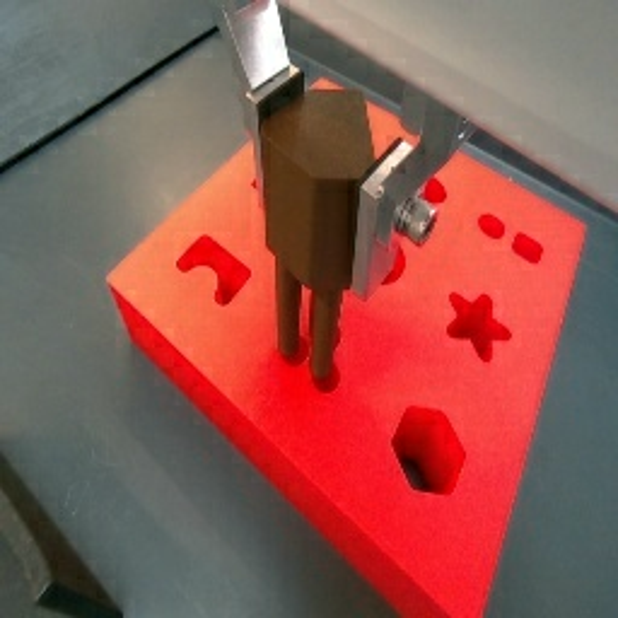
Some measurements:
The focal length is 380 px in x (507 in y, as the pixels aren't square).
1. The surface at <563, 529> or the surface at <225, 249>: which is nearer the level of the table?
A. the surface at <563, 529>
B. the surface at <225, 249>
A
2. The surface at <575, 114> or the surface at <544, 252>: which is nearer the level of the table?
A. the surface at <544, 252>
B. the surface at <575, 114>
A
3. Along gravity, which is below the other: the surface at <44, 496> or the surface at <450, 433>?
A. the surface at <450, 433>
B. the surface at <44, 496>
B
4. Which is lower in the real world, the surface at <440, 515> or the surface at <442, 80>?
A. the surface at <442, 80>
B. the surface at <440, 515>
B
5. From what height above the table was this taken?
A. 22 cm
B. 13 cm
A
